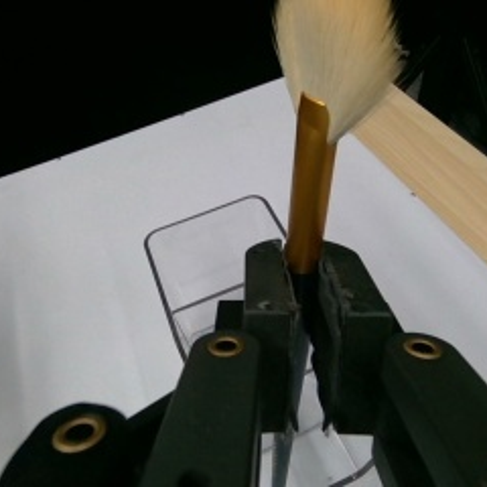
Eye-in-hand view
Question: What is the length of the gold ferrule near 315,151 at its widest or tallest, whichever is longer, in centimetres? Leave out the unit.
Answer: 3.6

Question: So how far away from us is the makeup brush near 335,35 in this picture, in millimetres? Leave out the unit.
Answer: 78

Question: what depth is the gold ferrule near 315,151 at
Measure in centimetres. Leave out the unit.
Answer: 8.4

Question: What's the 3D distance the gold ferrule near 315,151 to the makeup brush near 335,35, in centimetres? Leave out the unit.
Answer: 2.1

